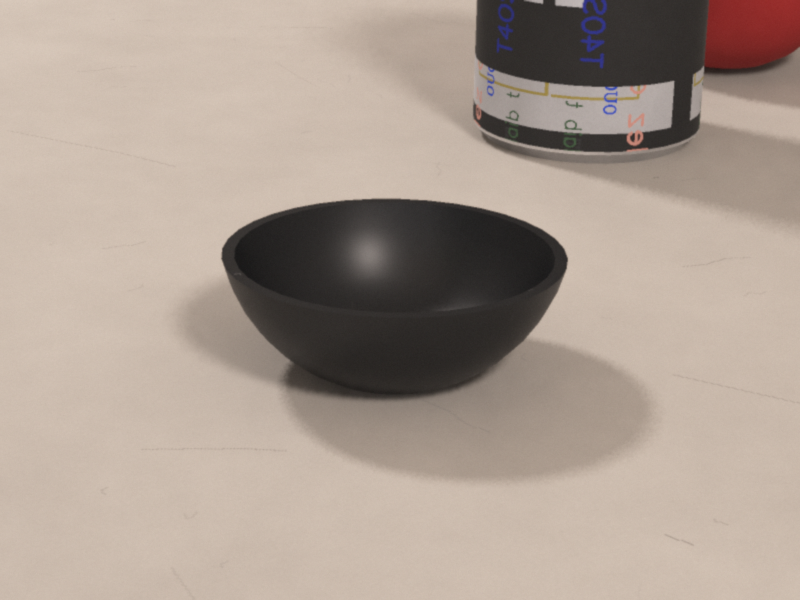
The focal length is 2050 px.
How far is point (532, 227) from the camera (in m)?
0.500
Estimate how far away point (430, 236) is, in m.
0.515
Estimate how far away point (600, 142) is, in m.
0.637
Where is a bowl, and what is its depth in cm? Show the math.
Location: (394, 278)
Edge pixels: (236, 297), (554, 297)
Size in the image = 554 - 236 = 318 px
True size: about 7.2 cm
Depth = focal length * true size / size in the image = 2050 * 7.2 / 318 = 46.4 cm
